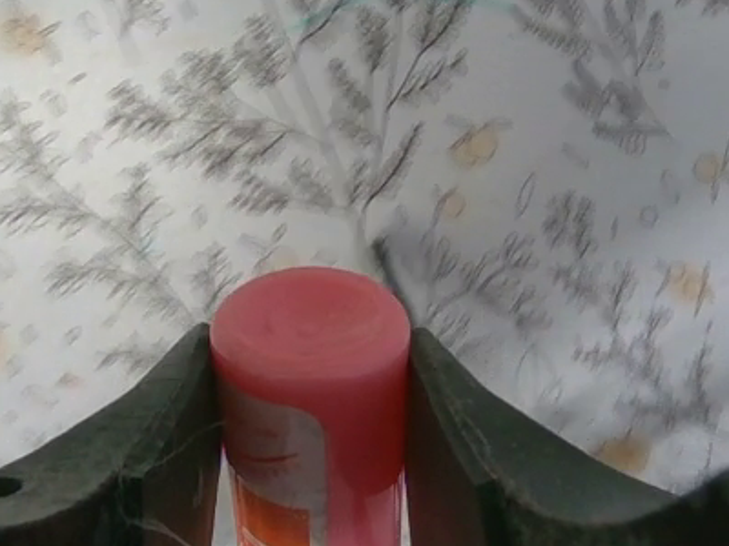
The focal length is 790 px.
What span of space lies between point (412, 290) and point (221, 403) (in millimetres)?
128

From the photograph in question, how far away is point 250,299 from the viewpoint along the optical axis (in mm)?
135

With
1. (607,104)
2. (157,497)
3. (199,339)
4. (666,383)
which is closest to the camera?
(157,497)

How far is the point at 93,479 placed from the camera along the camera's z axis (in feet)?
0.249

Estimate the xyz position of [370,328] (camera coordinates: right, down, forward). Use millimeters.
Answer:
(1, 9, 130)

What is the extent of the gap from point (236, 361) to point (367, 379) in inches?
0.81

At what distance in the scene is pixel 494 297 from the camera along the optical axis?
0.833ft

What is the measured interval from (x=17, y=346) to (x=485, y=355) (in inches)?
5.79

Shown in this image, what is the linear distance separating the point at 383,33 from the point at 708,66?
9.9 cm

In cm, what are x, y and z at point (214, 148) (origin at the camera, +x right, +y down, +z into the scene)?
(-4.3, -3.6, 22.1)

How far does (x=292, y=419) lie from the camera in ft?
0.402

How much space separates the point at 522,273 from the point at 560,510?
0.624 ft

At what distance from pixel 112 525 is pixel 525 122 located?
0.194m

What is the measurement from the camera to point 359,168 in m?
0.231

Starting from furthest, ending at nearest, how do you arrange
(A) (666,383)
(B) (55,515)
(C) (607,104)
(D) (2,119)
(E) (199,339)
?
(A) (666,383)
(C) (607,104)
(D) (2,119)
(E) (199,339)
(B) (55,515)

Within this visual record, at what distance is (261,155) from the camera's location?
225 mm

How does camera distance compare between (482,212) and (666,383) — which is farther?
(666,383)

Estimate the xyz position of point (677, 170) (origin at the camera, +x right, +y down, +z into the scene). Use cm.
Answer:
(9.6, -3.2, 24.8)

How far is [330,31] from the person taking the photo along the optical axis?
215mm

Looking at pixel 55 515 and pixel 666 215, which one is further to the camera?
pixel 666 215

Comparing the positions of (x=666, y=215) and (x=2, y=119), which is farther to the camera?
(x=666, y=215)

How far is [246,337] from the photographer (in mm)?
127

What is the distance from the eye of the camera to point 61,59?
0.205m
